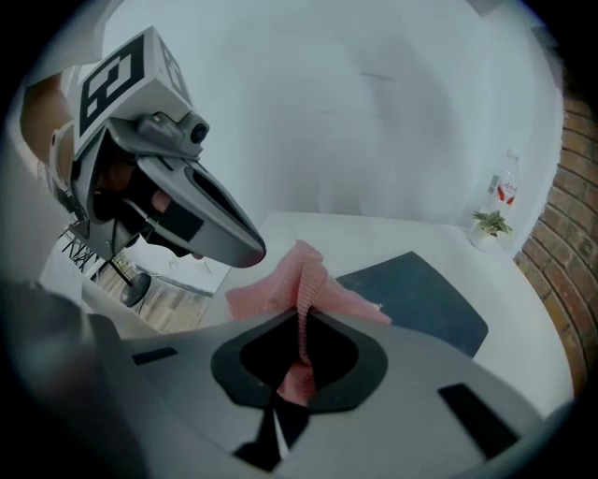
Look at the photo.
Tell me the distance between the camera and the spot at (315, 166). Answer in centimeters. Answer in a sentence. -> The depth is 32.4 centimetres.
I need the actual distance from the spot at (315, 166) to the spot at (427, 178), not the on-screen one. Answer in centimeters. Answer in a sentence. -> It comes to 29.8 centimetres.
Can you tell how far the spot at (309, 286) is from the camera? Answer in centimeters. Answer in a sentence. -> It's 10.4 centimetres away.
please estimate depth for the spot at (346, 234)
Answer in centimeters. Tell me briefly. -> Around 23.0 centimetres.
